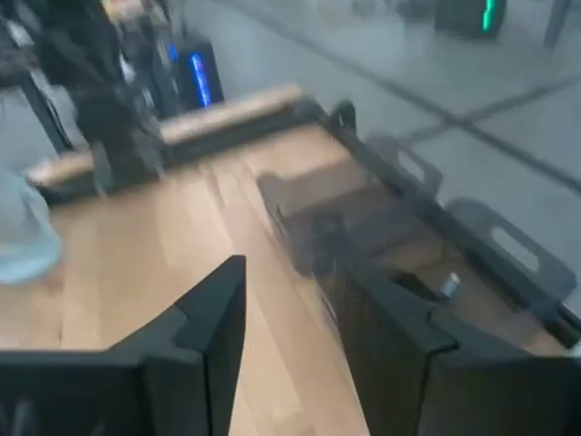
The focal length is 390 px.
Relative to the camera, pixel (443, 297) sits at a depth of 41.2 cm.
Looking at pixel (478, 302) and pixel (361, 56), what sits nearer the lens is pixel (478, 302).
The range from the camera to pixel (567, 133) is 209.0 cm.
